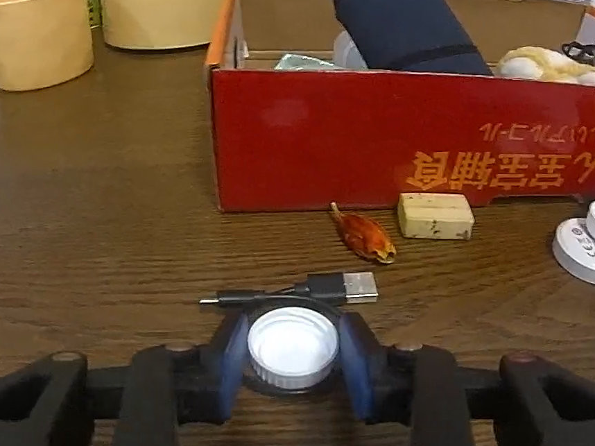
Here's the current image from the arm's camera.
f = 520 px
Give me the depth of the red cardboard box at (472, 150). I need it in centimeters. 22.3 cm
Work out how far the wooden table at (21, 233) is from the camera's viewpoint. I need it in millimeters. 223 mm
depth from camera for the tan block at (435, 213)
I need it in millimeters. 221 mm
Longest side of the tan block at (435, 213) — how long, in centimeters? 3.5 cm
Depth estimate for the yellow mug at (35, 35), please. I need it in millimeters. 354 mm
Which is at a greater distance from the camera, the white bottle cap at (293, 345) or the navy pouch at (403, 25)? the navy pouch
